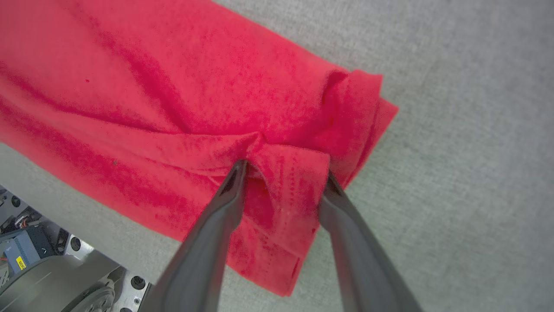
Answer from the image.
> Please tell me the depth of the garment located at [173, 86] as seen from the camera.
Somewhere near 11.7 cm.
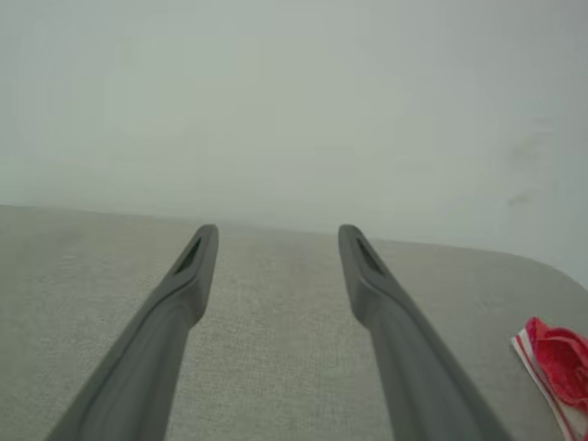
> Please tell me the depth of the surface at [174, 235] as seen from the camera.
Somewhere near 43.7 cm.
